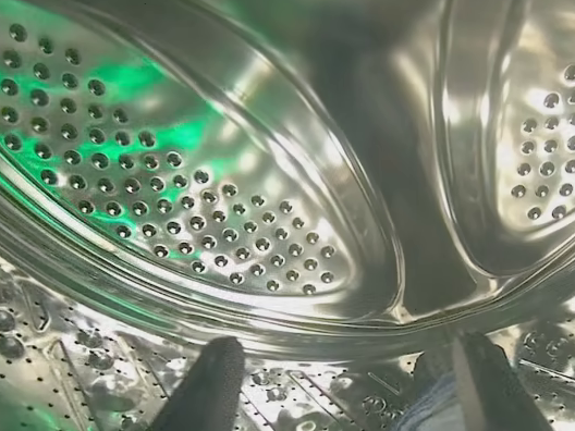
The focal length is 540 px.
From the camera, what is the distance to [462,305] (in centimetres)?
32.2

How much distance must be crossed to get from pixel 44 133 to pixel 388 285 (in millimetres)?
209

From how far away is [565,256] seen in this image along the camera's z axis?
29.2cm

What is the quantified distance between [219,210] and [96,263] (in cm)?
7.5

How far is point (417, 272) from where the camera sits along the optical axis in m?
0.324

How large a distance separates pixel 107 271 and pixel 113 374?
0.061 m

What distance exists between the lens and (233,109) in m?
0.299

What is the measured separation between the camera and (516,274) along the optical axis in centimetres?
30.6

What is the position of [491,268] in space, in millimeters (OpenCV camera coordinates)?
(122, 32, 310)

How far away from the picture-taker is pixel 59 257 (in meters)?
0.316

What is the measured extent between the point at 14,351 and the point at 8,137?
109 mm

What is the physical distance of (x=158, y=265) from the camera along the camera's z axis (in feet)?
1.047

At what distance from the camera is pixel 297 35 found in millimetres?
279

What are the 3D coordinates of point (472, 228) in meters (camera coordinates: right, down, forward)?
(0.108, 0.008, 0.306)

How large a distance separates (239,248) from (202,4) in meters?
0.132

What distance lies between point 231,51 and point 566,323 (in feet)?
0.771

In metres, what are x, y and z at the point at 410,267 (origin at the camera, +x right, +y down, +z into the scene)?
(0.075, 0.033, 0.323)

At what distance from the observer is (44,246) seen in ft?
1.031
